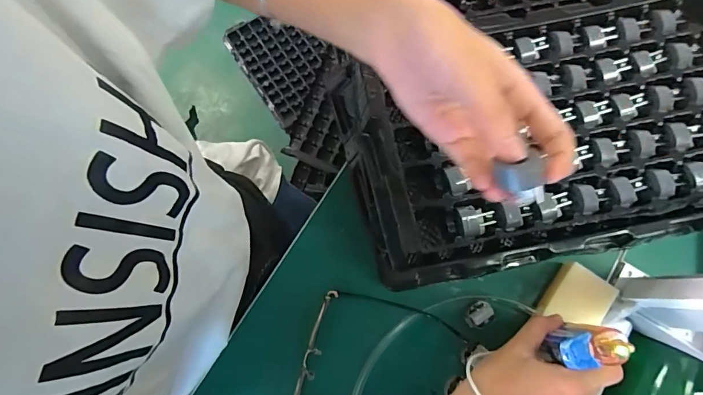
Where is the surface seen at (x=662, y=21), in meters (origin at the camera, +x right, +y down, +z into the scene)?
(0.287, -0.163, 0.387)

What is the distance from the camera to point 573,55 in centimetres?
38.1

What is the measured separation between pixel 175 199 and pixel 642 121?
38.1 centimetres

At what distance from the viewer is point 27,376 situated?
0.670 feet

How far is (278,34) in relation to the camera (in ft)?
4.46

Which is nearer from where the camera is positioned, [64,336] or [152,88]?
[64,336]

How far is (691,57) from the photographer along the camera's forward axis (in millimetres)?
376

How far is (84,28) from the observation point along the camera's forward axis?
0.26 metres

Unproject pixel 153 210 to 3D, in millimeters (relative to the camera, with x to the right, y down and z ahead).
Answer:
(-127, 9, 276)

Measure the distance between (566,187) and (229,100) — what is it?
1.13 metres

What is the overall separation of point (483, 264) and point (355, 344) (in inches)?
6.01

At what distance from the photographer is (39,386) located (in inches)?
8.31

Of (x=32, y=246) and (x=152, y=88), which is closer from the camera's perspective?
(x=32, y=246)

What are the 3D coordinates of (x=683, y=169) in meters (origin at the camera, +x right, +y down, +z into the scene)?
(0.273, -0.023, 0.343)

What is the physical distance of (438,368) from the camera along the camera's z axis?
409mm

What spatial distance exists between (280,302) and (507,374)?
23.1cm

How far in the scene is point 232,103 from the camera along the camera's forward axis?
1.29 m

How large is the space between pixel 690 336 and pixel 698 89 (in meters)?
0.24

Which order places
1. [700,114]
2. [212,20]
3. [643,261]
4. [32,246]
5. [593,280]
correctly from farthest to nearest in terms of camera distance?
1. [212,20]
2. [643,261]
3. [593,280]
4. [700,114]
5. [32,246]

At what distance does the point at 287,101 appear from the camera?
1.29 meters

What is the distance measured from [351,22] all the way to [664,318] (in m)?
0.39

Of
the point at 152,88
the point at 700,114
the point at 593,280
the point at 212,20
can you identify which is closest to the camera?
the point at 152,88

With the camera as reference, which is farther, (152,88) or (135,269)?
(152,88)
